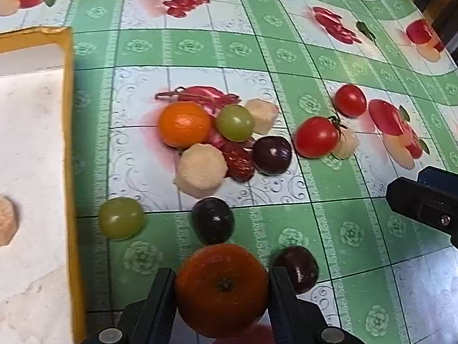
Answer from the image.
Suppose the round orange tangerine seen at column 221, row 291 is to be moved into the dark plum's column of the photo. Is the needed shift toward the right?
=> yes
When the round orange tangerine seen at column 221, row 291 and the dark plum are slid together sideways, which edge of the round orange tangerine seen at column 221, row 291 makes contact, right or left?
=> right
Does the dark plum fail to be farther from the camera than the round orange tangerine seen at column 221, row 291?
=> no
